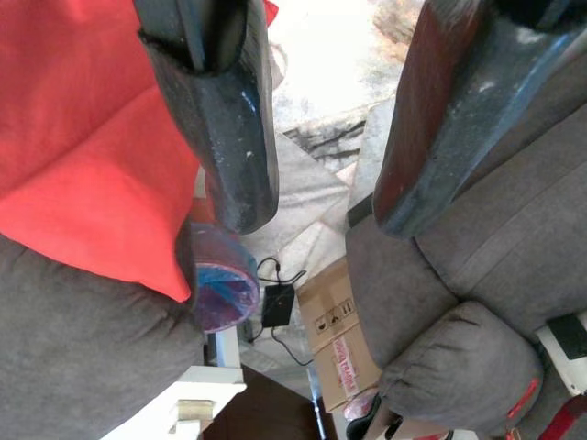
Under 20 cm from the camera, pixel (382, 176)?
Yes.
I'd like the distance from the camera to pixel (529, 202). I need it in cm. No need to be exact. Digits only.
68
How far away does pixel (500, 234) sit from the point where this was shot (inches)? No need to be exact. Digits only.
27
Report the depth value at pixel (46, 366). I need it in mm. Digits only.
377
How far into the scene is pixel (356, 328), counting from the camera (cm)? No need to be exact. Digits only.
106
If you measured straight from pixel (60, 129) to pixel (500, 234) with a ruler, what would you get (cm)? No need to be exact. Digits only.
72
